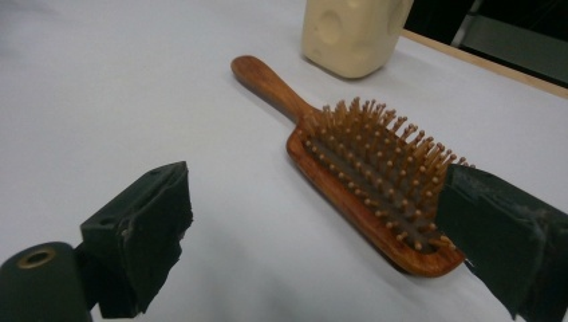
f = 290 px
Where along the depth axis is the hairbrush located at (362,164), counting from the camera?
7.1 inches
